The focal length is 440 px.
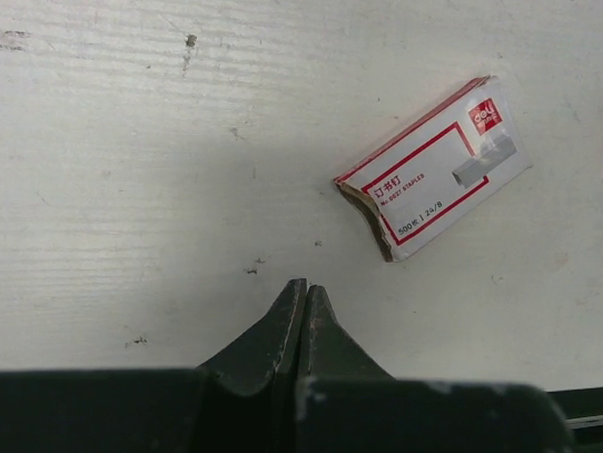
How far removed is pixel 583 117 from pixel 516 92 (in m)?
0.03

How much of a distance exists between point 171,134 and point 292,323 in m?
0.08

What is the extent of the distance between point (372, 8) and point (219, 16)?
0.05 m

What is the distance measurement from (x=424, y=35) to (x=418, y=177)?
0.05 meters

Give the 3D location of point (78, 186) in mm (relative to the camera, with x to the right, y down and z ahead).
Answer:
(-74, -13, 149)

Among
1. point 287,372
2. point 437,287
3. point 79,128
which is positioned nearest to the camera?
point 287,372

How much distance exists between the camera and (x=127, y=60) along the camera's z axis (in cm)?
14.4

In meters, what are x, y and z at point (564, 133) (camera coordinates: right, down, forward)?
(0.109, -0.039, 0.176)

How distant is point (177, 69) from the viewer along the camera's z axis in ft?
0.48

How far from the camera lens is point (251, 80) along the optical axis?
152 millimetres

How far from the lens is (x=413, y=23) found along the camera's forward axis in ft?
0.52

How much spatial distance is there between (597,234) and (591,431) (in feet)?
0.37

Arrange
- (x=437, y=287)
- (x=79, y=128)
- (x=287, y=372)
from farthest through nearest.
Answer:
(x=437, y=287) → (x=79, y=128) → (x=287, y=372)

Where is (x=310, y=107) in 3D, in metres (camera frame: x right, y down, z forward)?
(0.004, -0.042, 0.157)

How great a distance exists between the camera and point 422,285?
17.9 centimetres

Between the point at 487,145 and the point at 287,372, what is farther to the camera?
the point at 487,145

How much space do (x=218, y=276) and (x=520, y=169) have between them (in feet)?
0.40

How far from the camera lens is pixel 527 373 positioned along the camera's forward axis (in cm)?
19.9

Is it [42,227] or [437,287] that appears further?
[437,287]

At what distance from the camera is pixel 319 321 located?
104 millimetres

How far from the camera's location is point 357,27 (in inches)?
6.07

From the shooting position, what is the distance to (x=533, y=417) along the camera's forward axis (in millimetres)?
30

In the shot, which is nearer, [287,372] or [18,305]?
[287,372]
